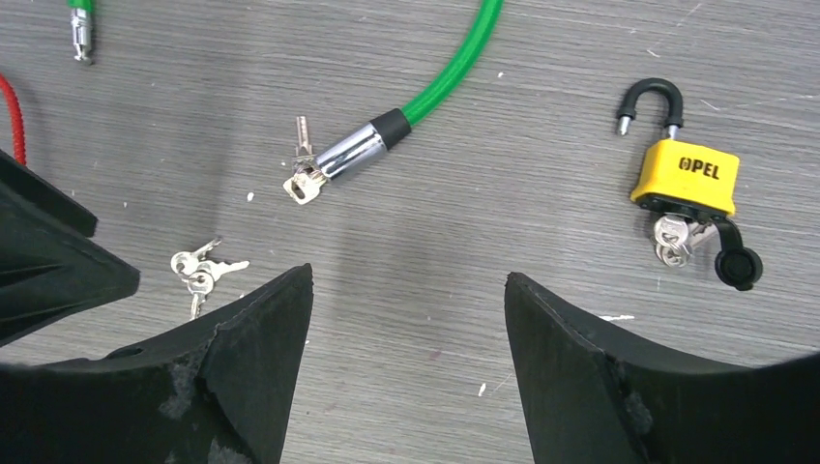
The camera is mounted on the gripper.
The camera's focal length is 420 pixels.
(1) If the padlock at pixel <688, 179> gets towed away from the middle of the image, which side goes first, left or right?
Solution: right
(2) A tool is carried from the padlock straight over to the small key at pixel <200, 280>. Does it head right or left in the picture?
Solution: left
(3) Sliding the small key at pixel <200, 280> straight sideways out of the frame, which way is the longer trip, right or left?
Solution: right
